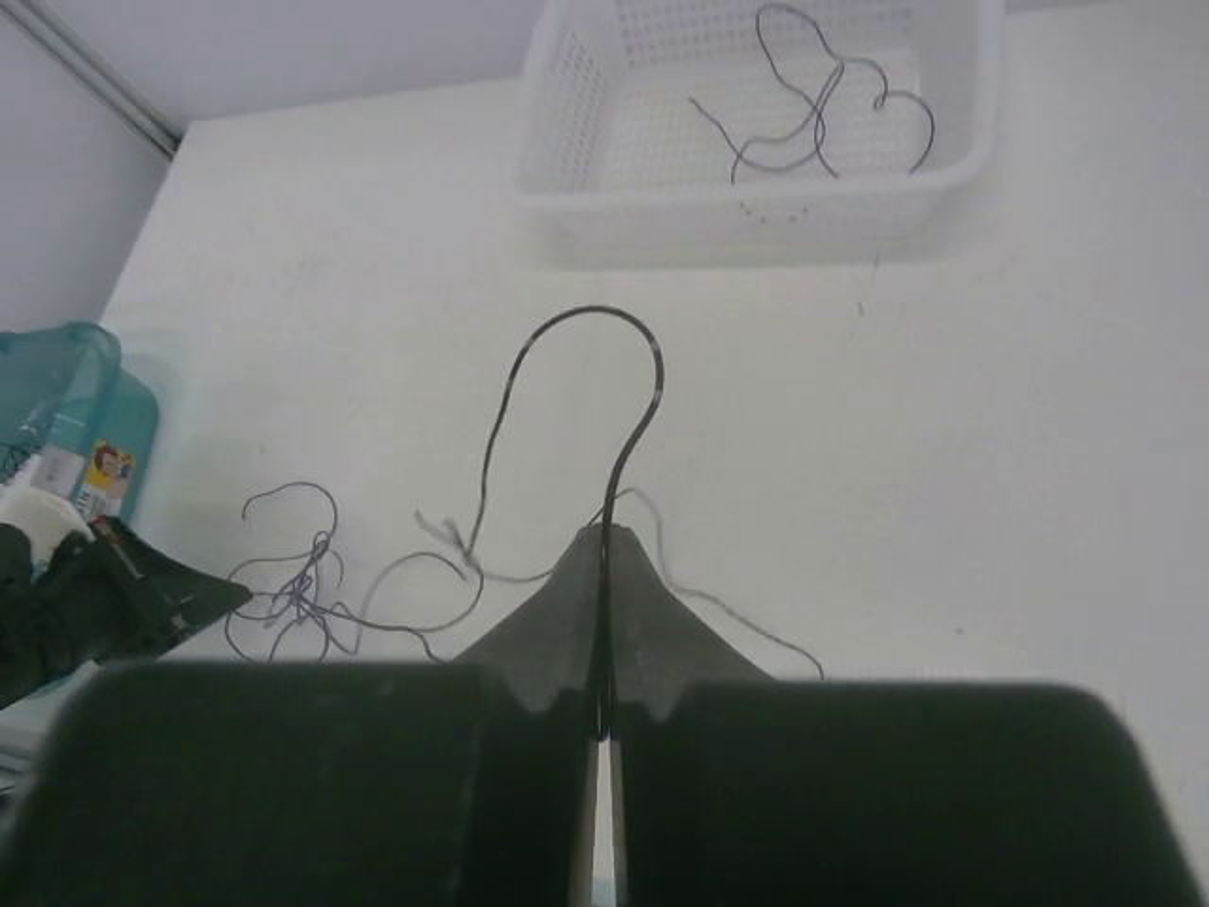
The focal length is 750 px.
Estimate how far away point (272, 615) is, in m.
0.60
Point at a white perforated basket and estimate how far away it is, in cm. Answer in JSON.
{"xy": [618, 161], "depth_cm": 69.4}
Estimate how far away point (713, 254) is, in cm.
62.8
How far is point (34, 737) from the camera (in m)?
0.63
